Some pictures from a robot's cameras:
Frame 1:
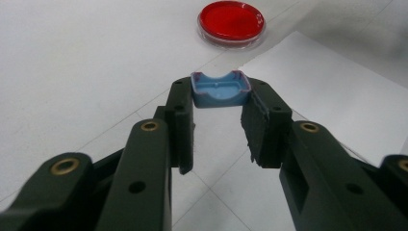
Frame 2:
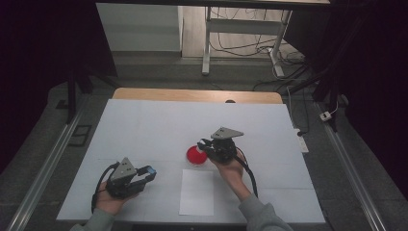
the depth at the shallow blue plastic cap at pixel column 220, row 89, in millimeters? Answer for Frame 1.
85 mm.
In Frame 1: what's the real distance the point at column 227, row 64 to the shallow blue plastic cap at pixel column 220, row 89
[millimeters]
144 mm.
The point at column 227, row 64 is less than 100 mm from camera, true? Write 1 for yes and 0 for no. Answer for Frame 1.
0
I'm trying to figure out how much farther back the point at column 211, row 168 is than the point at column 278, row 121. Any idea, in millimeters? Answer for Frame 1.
92 mm.
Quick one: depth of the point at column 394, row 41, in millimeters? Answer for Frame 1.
254 mm.
